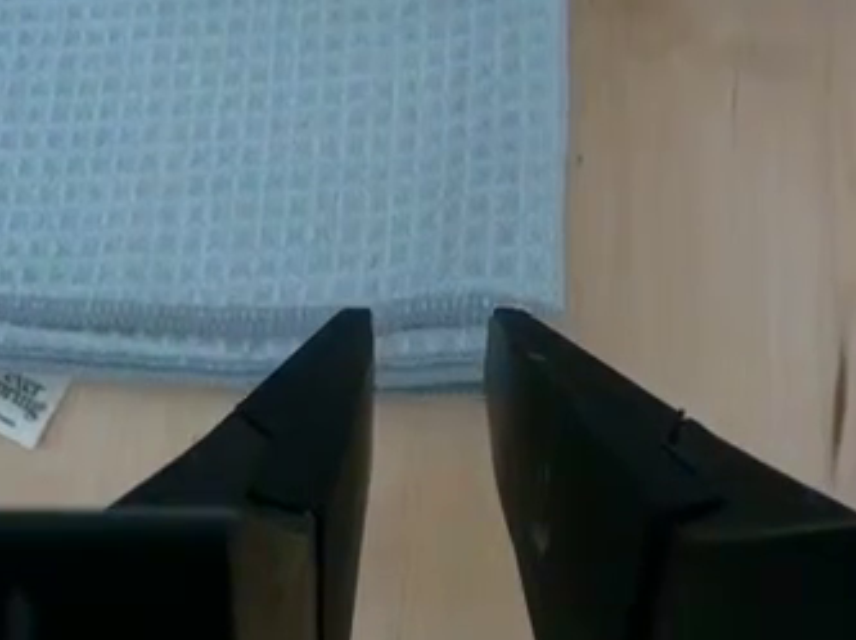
**To bring the small white tag at 8,399 within the gripper's grasp, should the gripper travel toward the camera image's left side?**
Yes

**Measured horizontally, which side edge of the photo is a longer distance from the towel at 191,134: left or right?**
Right

